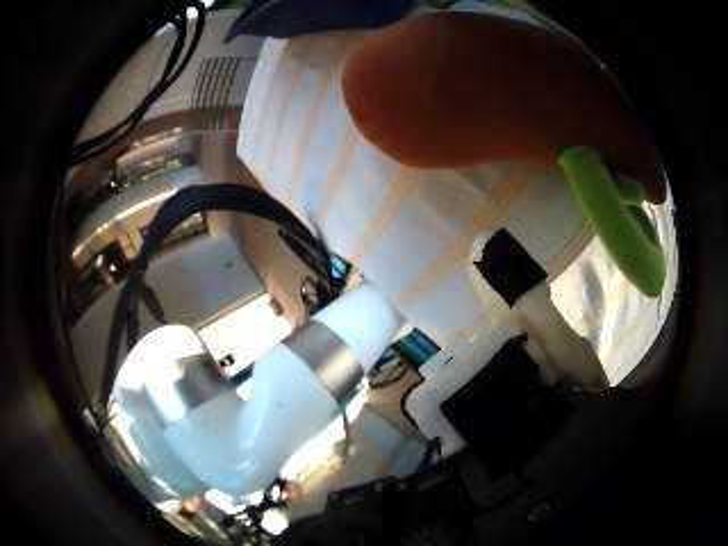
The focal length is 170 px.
Input: what's the gap in depth from pixel (499, 203) to pixel (244, 299)
A. 506 cm
B. 957 cm
C. 142 cm
D. 268 cm
Output: D. 268 cm
Input: distance from camera to pixel (422, 255)?
A. 14 cm
B. 7 cm
C. 29 cm
Output: A. 14 cm
Input: Compute the depth of pixel (447, 230) in camera coordinates.
A. 12 cm
B. 6 cm
C. 26 cm
Output: A. 12 cm
Input: What distance is there between pixel (447, 230) and pixel (422, 255)?
A. 3 cm
B. 7 cm
Output: A. 3 cm
